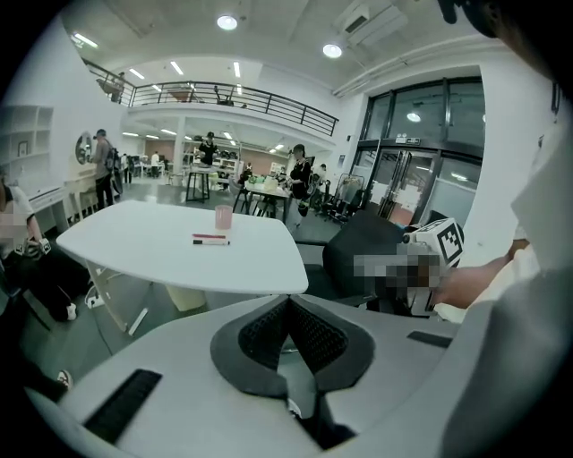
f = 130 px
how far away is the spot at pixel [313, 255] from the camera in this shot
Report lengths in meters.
Roughly 2.262 m from the viewpoint.
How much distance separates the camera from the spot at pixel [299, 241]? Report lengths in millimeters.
It's about 970 mm away.
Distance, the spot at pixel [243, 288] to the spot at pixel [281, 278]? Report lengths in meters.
Estimated: 0.131 m.
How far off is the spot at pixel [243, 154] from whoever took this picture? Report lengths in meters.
Its depth is about 6.034 m.
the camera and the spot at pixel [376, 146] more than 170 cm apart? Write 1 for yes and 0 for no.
1
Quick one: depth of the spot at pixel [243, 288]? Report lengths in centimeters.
The depth is 36.2 cm.
